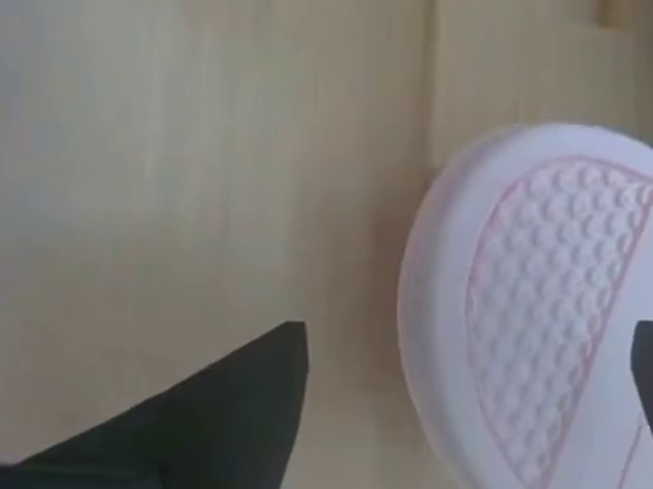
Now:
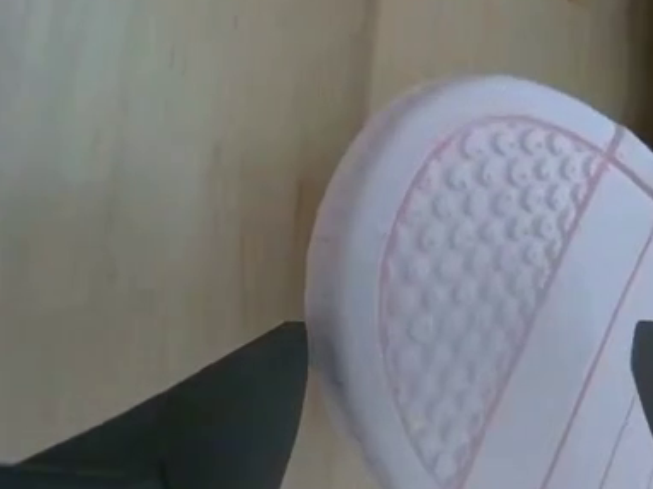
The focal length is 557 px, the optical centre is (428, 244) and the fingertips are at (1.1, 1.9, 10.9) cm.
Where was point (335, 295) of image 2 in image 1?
[427, 327]
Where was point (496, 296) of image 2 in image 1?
[566, 317]
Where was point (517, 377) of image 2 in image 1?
[589, 387]
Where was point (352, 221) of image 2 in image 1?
[436, 262]
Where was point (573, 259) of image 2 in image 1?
[633, 278]
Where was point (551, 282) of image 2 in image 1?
[614, 301]
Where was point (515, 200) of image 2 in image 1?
[577, 231]
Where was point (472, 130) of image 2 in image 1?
[536, 174]
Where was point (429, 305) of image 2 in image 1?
[509, 328]
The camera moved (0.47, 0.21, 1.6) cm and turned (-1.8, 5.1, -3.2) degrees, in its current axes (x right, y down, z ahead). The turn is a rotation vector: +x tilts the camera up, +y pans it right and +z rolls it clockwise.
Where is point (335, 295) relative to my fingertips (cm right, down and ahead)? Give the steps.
Match in image 1: (427, 327)
Lens distortion: small
Corrected for the turn = (427, 327) rotated by (1.8, -5.1, 3.2) degrees = (373, 308)
Disparity in x = 373 - 335 = 38 px
Pixels from centre = 373 - 428 = -55 px
Depth = (focal length × move right - pixels from centre × move ahead) / disparity = (557 × 0.47 - (-55) × 1.6) / 38 = (261.79 - (-88)) / 38 = 349.79 / 38 = 9.2 cm
Right of the camera = (x - centre x) × depth / focal length = (335 - 428) × 9.2 / 557 = -1.5 cm
Down from the camera = (y - centre y) × depth / focal length = (295 - 244) × 9.2 / 557 = 0.8 cm
From the fingertips = (right, down, depth) - fingertips = (-1.5, 0.8, 9.2) - (1.1, 1.9, 10.9) = (-2.6, -1.1, -1.7) cm
Would closing now pinch that exact spot? maybe
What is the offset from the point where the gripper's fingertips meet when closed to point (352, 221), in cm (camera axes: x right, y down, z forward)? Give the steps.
Match in image 1: (436, 262)
Lens distortion: small
Corrected for the turn = (436, 262) rotated by (1.8, -5.1, 3.2) degrees = (386, 244)
Disparity in x = 386 - 352 = 34 px
Pixels from centre = 386 - 428 = -42 px
Depth = (focal length × move right - pixels from centre × move ahead) / disparity = (557 × 0.47 - (-42) × 1.6) / 34 = (261.79 - (-67.2)) / 34 = 328.99 / 34 = 9.7 cm
Right of the camera = (x - centre x) × depth / focal length = (352 - 428) × 9.7 / 557 = -1.3 cm
Down from the camera = (y - centre y) × depth / focal length = (221 - 244) × 9.7 / 557 = -0.4 cm
From the fingertips = (right, down, depth) - fingertips = (-1.3, -0.4, 9.7) - (1.1, 1.9, 10.9) = (-2.4, -2.3, -1.2) cm
Would closing now pinch that exact spot? no
